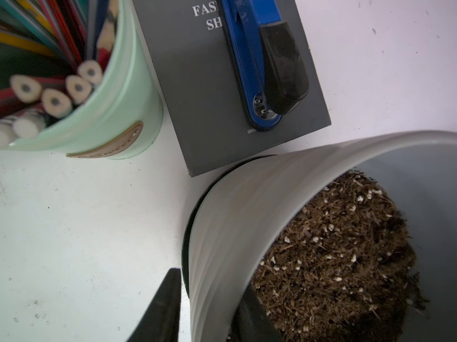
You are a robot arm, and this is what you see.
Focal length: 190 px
### Tell me how much farther the gripper must advance to line up with the blue stapler. (Unit: meters) Answer in a sentence.
Only counting the approach direction, the blue stapler is forward of the fingertip plane by 0.113 m.

### What move in the plane at right angles to the fingers makes the tool tip face the blue stapler head-on, in meters? Answer in a sentence.
In the wrist camera view, aligning the jaws with the blue stapler takes a move of 0.049 m right and 0.092 m up.

### Figure out whether the dark grey book lies left or right of the hand. Answer in a sentence.
To center on the dark grey book, the arm must translate left.

### Forward distance along the approach axis, fingertips to the dark grey book, in meters? Answer in a sentence.
The fingertips would draw level with the dark grey book after a forward move of 0.173 m.

### In the robot's wrist image, does the tool tip move up or down to aim at the dark grey book? Answer in a sentence.
In image space, the end effector points at the dark grey book after moving up.

